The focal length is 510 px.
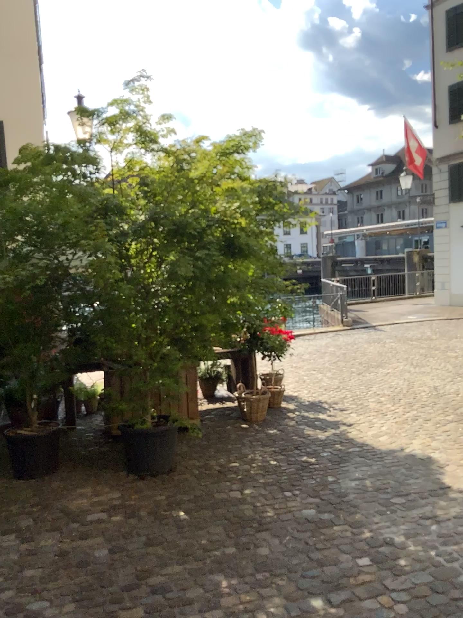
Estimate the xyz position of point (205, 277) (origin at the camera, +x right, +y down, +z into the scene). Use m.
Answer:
(-0.22, -0.23, 4.03)

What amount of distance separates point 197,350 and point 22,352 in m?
1.45

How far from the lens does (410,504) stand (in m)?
3.45

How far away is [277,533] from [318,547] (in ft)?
0.97

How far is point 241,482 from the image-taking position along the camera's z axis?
399cm

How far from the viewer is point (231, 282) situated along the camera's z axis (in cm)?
408

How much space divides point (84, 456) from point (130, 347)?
4.45ft

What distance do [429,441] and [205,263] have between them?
8.85 ft

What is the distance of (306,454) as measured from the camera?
4.62m

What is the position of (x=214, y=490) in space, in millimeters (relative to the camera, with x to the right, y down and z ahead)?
(-134, 1377, 3873)

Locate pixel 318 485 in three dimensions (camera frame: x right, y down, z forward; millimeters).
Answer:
(647, 1340, 3873)

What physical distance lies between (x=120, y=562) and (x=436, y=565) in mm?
1713

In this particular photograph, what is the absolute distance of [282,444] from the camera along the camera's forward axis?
493cm

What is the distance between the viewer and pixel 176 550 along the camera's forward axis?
2994 mm

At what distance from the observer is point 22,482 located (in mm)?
4207

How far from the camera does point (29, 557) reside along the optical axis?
9.71 ft

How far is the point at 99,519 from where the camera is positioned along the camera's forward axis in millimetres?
3455
